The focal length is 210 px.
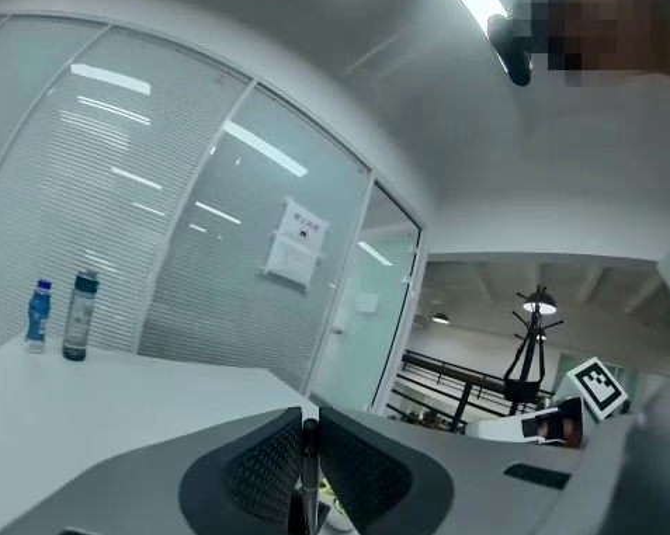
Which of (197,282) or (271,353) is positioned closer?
(197,282)

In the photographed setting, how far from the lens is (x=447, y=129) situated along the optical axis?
2206mm

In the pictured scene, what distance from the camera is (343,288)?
1.547 m

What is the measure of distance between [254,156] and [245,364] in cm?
123.2

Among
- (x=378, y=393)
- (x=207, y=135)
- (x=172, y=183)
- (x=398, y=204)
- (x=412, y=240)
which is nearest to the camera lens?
(x=172, y=183)

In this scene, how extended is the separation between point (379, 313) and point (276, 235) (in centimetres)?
143.7

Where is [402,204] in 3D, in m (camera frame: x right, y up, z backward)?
(0.666, 0.632, -2.079)

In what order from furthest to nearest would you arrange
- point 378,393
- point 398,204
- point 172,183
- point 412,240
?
point 412,240 → point 398,204 → point 378,393 → point 172,183

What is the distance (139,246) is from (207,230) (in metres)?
0.340

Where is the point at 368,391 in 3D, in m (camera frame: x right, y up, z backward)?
(0.364, -1.228, -1.899)

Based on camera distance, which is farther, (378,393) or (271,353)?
(378,393)

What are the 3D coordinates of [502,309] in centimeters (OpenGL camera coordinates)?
(402.0, -86.2, -438.4)

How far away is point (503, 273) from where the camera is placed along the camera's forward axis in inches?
151.02

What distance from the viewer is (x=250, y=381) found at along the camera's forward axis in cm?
72.3

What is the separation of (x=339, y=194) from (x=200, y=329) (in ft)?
4.204

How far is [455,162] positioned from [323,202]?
7.115 feet

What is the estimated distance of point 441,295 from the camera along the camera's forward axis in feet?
17.433

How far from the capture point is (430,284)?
5277mm

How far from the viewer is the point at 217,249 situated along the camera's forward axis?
1.010 meters

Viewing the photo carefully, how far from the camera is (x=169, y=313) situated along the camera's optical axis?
32.83 inches

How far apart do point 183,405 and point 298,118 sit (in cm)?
171.5

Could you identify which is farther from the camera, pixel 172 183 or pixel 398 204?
pixel 398 204

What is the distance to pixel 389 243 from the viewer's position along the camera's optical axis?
2429mm
